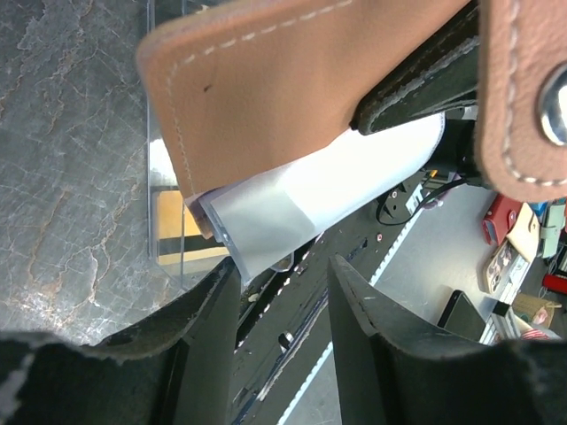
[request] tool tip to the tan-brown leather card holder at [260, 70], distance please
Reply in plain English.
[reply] From the fingertips, the distance to the tan-brown leather card holder at [260, 70] comes to 0.10 m.
